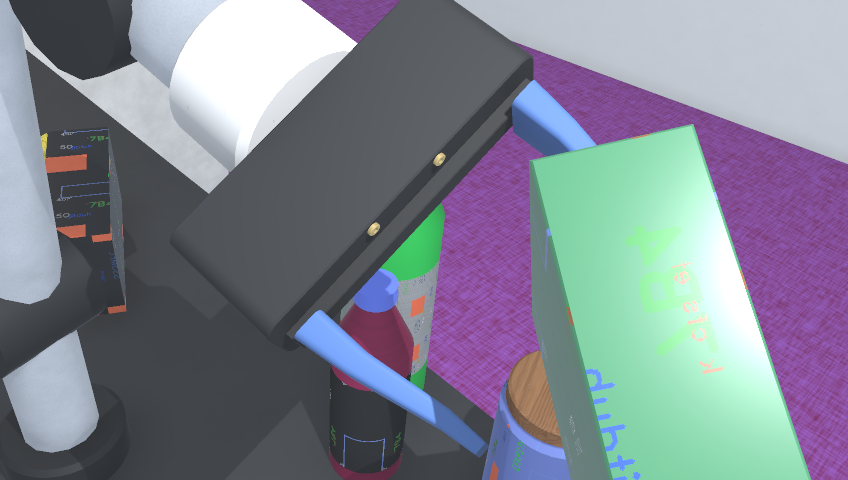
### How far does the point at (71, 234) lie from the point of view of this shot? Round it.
~69 cm

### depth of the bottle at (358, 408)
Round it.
~57 cm

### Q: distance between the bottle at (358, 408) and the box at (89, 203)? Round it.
~34 cm

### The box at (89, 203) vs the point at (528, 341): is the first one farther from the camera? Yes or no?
no

